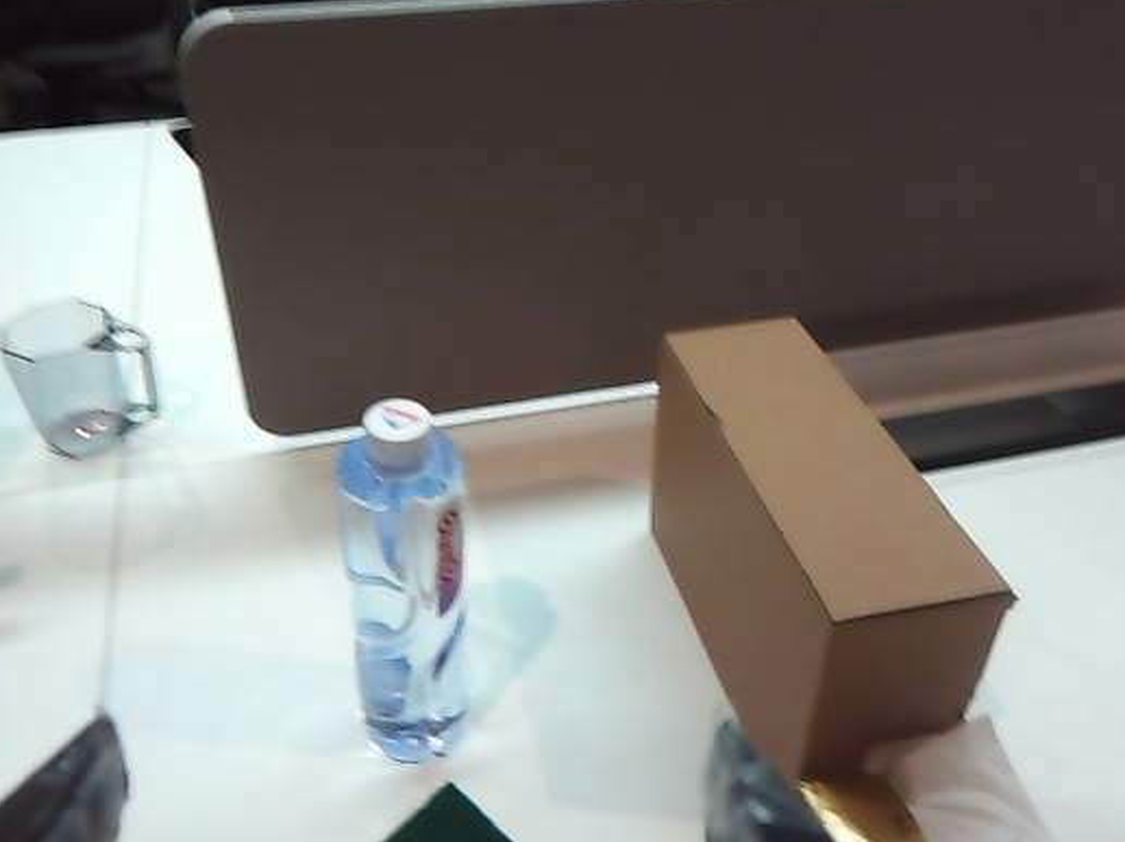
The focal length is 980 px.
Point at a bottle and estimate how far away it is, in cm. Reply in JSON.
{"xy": [403, 471], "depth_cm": 46.5}
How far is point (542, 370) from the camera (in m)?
0.806
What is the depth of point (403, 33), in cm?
61.8
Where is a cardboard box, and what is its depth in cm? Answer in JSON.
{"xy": [847, 608], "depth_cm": 45.1}
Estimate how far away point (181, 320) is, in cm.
96.5
